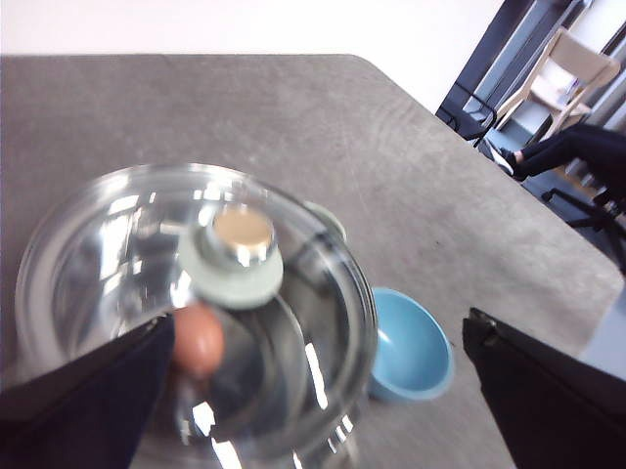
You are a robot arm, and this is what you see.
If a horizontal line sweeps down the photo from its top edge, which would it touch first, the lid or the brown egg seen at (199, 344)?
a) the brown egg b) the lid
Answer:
b
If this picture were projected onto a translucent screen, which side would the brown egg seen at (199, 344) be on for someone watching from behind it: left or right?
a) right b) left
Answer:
a
